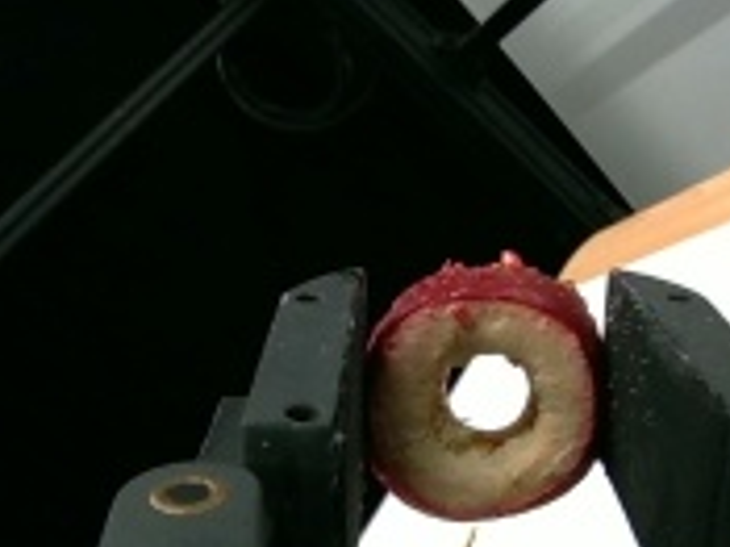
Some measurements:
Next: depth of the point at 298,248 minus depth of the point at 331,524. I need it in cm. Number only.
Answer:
135.1
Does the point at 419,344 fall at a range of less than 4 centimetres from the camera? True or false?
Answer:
false
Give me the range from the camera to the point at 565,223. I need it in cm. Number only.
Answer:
150.8
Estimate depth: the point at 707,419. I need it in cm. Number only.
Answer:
7.5
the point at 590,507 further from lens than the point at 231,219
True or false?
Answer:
false
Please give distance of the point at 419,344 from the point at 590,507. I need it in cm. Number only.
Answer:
28.3
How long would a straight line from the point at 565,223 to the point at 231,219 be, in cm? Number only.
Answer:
55.0
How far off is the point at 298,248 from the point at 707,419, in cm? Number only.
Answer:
135.8
